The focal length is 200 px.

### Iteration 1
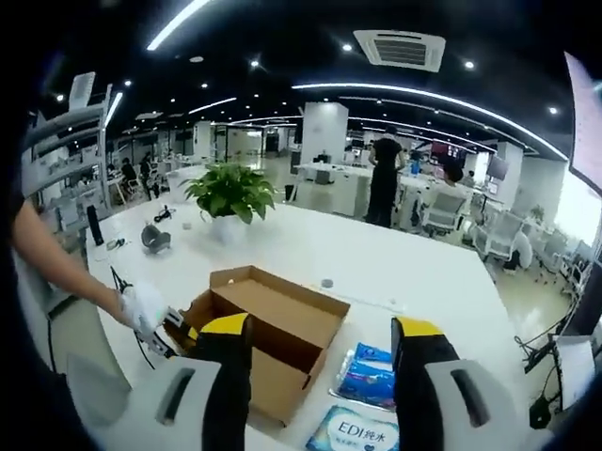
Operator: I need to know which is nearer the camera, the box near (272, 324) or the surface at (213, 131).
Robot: the box near (272, 324)

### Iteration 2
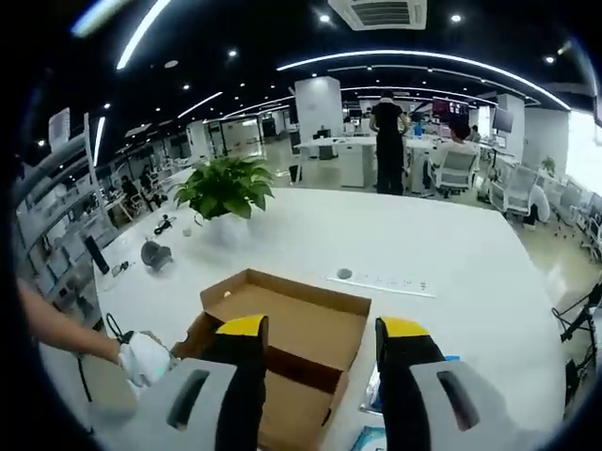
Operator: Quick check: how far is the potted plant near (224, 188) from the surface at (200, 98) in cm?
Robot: ~524cm
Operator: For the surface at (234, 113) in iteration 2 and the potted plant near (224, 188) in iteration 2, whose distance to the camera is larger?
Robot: the surface at (234, 113) in iteration 2
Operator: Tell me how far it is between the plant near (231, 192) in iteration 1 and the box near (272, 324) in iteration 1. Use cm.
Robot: ~51cm
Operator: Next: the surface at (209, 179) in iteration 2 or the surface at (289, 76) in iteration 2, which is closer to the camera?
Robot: the surface at (209, 179) in iteration 2
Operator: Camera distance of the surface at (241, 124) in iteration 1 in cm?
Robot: ~539cm
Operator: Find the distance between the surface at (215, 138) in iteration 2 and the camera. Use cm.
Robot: ~517cm
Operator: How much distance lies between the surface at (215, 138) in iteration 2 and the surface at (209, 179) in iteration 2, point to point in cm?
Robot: ~607cm
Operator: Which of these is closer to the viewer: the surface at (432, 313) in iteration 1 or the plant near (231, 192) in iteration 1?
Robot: the surface at (432, 313) in iteration 1
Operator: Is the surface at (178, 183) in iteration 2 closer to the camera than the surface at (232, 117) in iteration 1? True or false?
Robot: true
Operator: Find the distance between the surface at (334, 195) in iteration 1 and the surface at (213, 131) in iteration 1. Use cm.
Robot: ~495cm
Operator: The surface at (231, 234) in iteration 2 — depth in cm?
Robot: ~67cm
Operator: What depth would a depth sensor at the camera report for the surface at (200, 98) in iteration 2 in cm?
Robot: ~363cm
